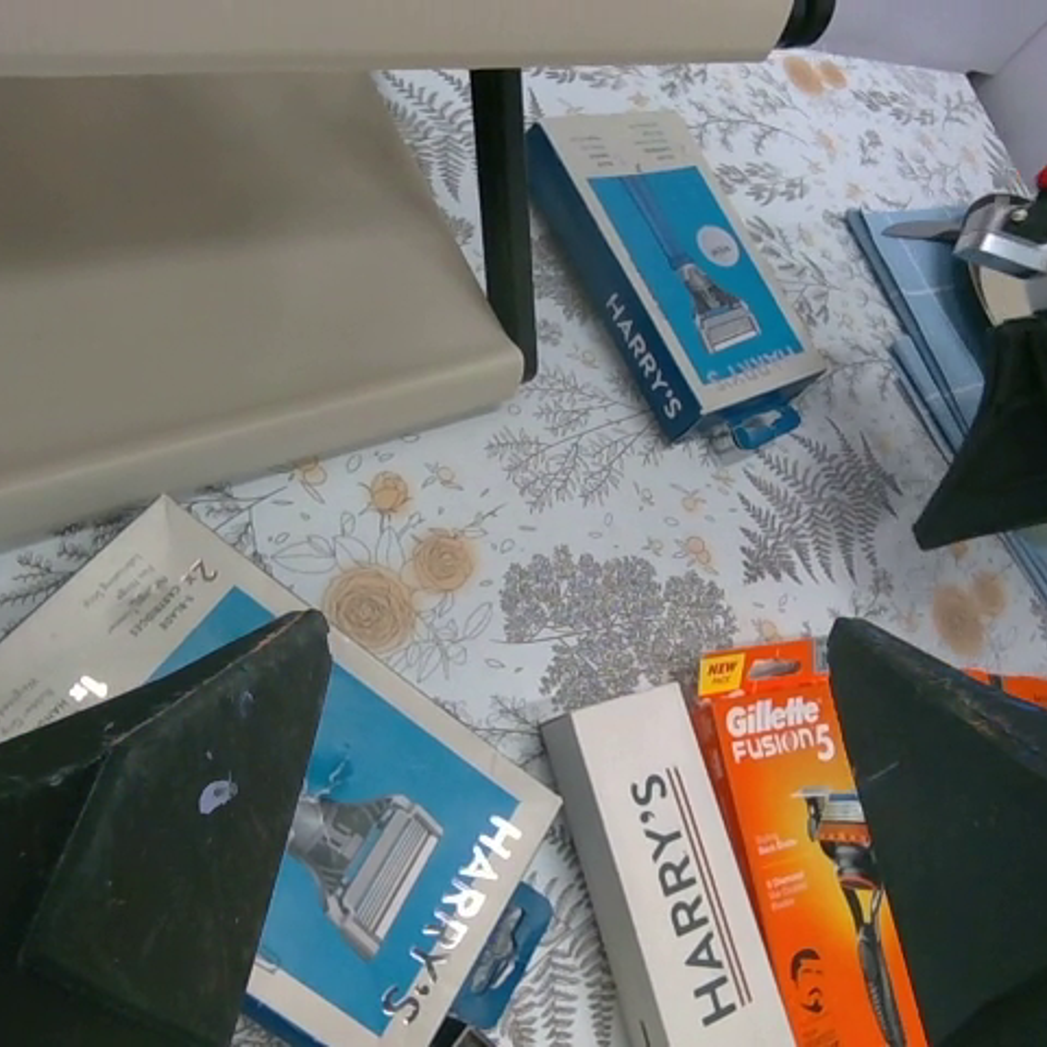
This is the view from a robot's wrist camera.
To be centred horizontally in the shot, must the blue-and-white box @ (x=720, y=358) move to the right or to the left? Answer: left
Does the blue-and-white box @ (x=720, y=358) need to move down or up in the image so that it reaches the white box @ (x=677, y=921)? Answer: down
